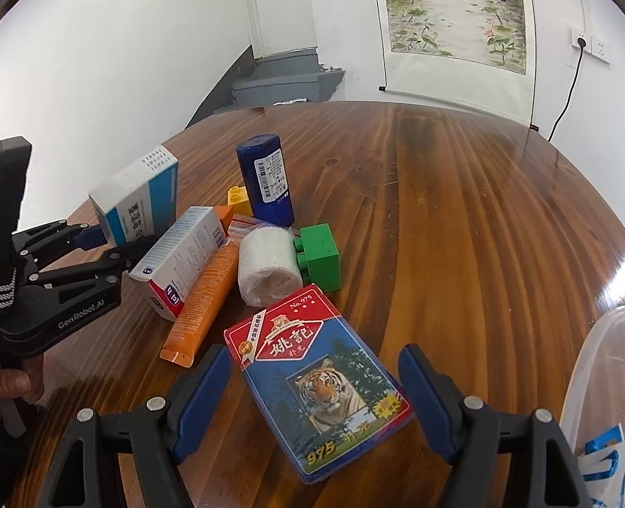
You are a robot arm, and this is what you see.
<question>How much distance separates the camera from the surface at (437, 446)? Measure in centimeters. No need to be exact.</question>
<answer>roughly 6 cm</answer>
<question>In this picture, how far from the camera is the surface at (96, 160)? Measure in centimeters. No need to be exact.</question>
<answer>roughly 117 cm</answer>
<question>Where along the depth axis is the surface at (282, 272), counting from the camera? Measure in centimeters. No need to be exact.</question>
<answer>roughly 15 cm</answer>
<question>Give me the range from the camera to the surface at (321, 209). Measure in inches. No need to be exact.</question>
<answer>roughly 10 in</answer>
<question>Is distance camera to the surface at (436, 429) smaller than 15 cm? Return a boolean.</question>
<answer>true</answer>
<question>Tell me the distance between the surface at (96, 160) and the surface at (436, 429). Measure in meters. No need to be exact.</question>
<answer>roughly 1.86 m</answer>
